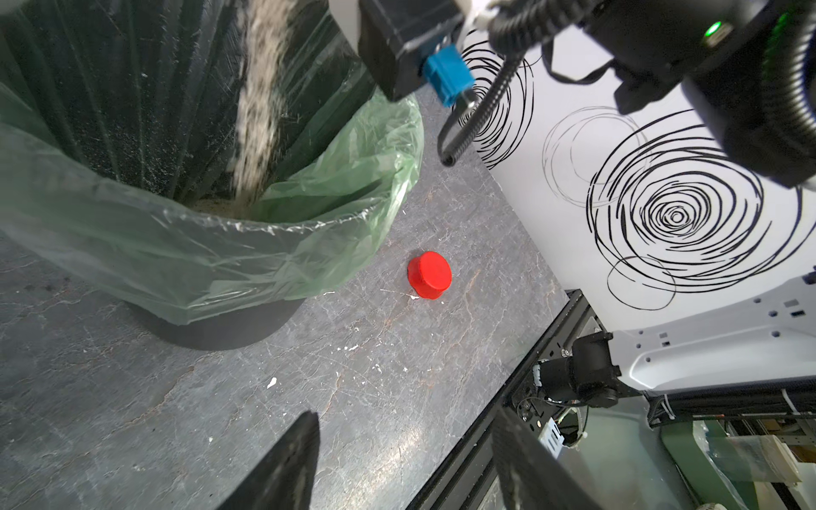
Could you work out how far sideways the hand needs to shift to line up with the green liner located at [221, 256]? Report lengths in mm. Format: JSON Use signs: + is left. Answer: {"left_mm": 71}
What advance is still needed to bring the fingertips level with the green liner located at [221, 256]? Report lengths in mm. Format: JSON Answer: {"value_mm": 36}
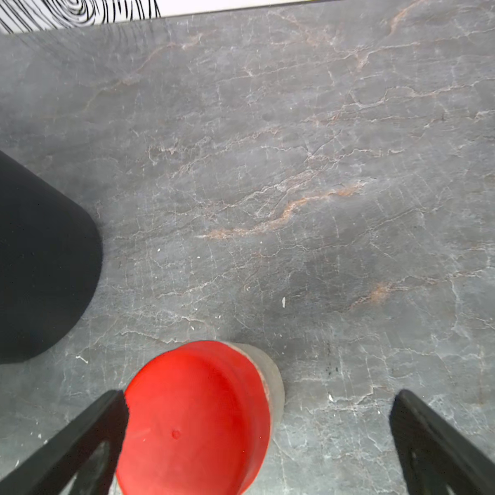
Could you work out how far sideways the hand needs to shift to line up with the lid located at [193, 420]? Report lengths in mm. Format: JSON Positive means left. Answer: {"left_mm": 29}
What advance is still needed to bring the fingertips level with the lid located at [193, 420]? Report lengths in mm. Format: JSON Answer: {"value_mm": 12}
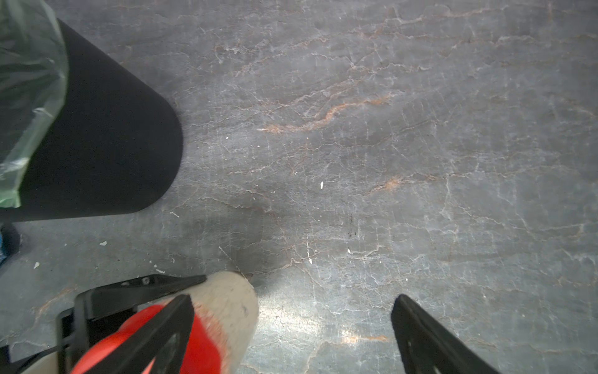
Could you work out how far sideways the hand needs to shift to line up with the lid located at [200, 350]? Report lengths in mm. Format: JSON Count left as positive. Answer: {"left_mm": 53}
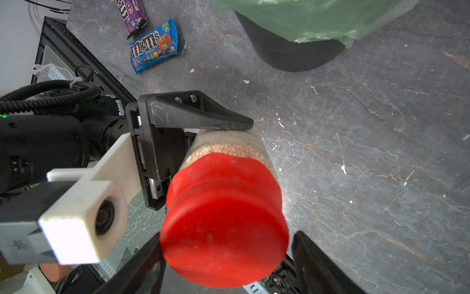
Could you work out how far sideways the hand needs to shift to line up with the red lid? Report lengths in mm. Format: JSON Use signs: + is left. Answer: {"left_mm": 3}
